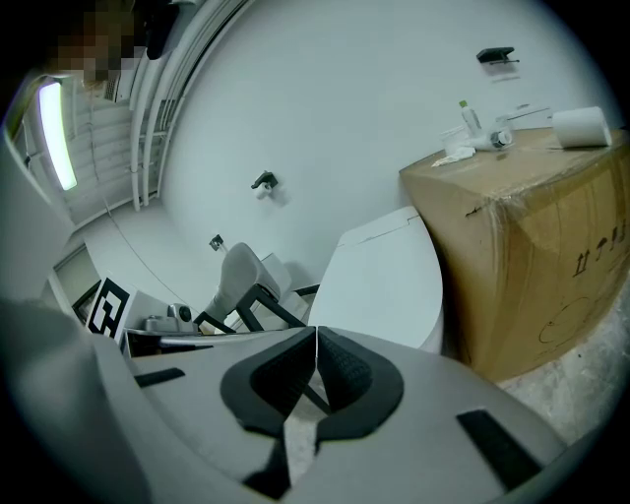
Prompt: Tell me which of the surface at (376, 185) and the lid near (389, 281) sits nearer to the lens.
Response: lid near (389, 281)

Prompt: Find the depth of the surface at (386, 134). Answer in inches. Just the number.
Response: 24.4

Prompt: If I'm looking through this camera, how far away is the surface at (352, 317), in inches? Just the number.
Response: 12.8

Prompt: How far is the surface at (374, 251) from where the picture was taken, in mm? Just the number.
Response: 501

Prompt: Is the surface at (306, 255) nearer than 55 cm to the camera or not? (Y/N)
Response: N

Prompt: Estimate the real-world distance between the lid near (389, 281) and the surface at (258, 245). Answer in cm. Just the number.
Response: 132.1

